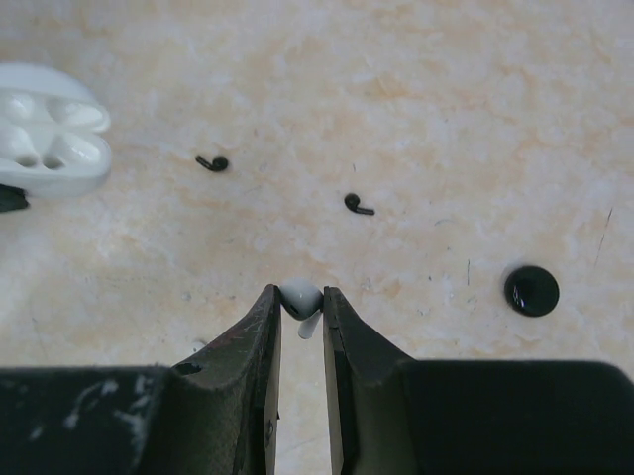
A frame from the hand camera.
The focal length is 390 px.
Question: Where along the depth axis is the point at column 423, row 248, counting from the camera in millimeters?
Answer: 381 mm

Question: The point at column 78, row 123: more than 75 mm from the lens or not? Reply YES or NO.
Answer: YES

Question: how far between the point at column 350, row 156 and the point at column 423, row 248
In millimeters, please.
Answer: 117 mm

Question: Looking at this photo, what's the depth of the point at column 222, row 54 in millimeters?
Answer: 406 mm

